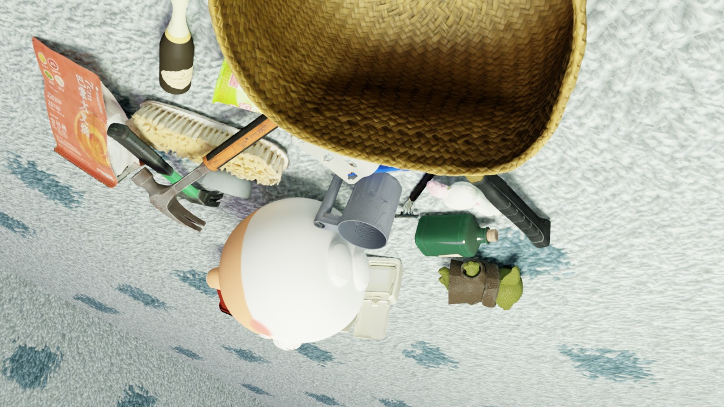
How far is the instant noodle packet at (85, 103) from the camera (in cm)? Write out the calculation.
Edges: (33, 37), (115, 186)
Physical size across the view ≈ 28.6 cm
Size in the image = √((115 − 33)² + (186 − 37)²) = 170 px
Focal length ≈ 520 px
Distance from the camera = focal length × physical size ÷ size in the image = 520 × 28.6 ÷ 170 = 87.5 cm
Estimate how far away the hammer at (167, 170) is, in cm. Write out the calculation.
Edges: (108, 128), (218, 205)
Physical size across the view ≈ 24.3 cm
Size in the image = √((218 − 108)² + (205 − 128)²) = 134 px
Distance from the camera = focal length × physical size ÷ size in the image = 520 × 24.3 ÷ 134 = 94.3 cm
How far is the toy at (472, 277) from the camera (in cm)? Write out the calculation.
Edges: (438, 279), (523, 288)
Physical size across the view ≈ 15.8 cm
Size in the image = √((523 − 438)² + (288 − 279)²) = 85 px
Distance from the camera = focal length × physical size ÷ size in the image = 520 × 15.8 ÷ 85 = 96.7 cm
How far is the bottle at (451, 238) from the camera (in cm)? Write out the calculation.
Edges: (414, 234), (497, 234)
Physical size across the view ≈ 13.8 cm
Size in the image = 497 − 414 = 83 px
Distance from the camera = focal length × physical size ÷ size in the image = 520 × 13.8 ÷ 83 = 86.5 cm
